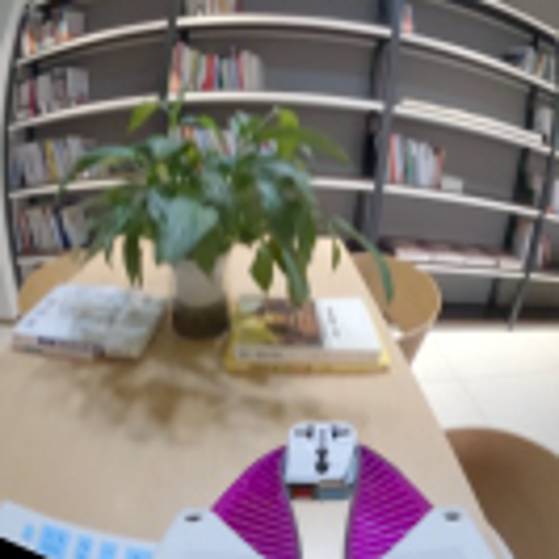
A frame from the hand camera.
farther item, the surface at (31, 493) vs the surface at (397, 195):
The surface at (397, 195)
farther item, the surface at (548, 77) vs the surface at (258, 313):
The surface at (548, 77)
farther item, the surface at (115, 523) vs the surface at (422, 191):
The surface at (422, 191)
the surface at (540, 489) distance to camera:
13 inches
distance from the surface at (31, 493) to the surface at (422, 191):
77 inches
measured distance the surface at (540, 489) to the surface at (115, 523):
20 inches
